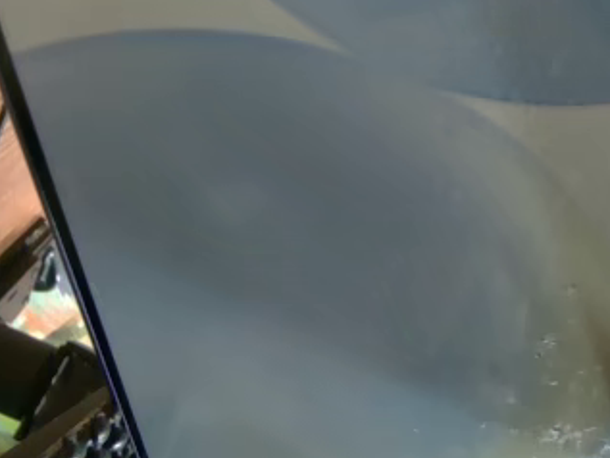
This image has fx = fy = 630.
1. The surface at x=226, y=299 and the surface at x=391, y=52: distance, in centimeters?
3.6 cm
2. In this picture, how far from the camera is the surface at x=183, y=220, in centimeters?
7.2 cm
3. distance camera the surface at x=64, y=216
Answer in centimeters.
7.3 cm
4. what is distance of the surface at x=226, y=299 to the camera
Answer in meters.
0.078 m
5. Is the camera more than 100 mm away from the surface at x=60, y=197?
no
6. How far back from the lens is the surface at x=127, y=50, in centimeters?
6.2 cm
